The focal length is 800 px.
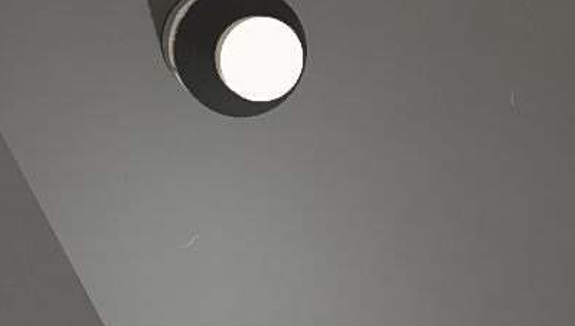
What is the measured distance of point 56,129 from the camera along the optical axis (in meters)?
0.396

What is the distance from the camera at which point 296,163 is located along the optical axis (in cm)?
42.9

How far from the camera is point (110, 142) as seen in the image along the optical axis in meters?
0.404

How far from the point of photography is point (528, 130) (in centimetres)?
45.7

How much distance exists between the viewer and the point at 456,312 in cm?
46.9

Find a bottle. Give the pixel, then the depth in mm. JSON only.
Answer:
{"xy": [235, 48], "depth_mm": 281}

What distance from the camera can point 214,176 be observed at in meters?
0.420

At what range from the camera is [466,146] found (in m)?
0.450
